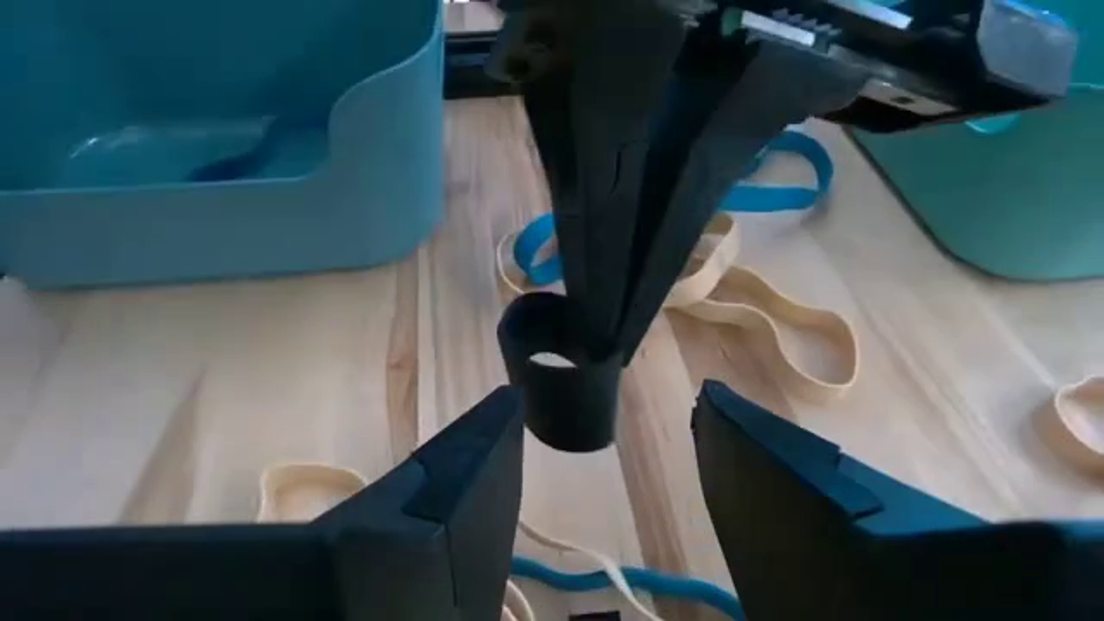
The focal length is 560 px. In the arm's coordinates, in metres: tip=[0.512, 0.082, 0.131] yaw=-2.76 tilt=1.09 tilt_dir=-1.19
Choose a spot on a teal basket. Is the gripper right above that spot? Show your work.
Teal basket: at (150, 87)
Spot straight below the gripper: (590, 598)
Offset right in the image ≈ -0.290 m
Offset up in the image ≈ 0.304 m
Image right, in the arm's axes = (cos(yaw), sin(yaw)) = (cos(-2.76), sin(-2.76)) = (-0.928, -0.372)
Image up, in the arm's axes = (-sin(yaw), cos(yaw)) = (0.372, -0.928)
Move = offset right · image right + offset up · image up = -0.290 · (-0.928, -0.372) + 0.304 · (0.372, -0.928) = (0.382, -0.174) m
Target = tip + move = (0.512, 0.082) + (0.382, -0.174) = (0.894, -0.092) m
Length of the move = √(0.382² + (-0.174)²) = 0.420 m
Lined up (within 0.02 m)? 0.420 ≥ 0.02, so no
